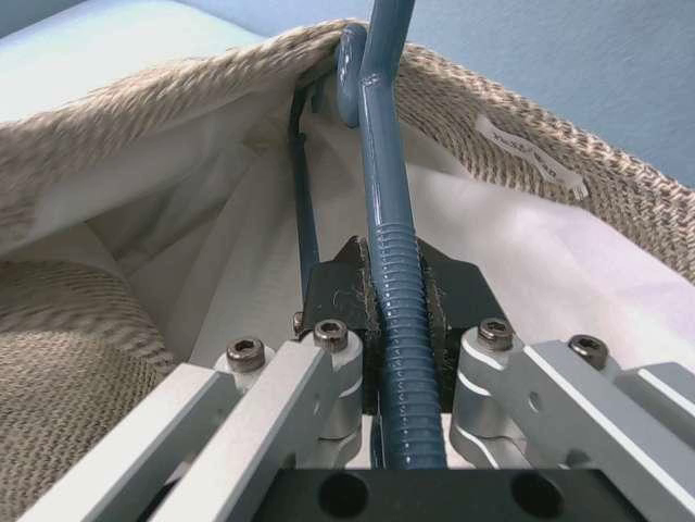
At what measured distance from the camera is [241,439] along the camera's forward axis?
80 millimetres

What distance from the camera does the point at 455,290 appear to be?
14.3cm

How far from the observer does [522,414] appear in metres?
0.10

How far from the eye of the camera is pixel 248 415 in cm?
8.6

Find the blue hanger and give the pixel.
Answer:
(386, 143)

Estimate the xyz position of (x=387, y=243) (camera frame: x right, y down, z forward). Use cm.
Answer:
(1.7, -0.8, 16.3)

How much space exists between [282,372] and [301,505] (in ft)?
0.10

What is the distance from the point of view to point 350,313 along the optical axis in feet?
0.44

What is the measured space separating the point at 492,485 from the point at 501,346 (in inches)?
1.92

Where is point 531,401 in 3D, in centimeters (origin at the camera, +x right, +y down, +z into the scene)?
(4.5, 3.3, 10.1)

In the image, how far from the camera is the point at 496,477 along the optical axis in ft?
0.24

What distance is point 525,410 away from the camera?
4.08 inches

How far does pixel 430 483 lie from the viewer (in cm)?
7.4
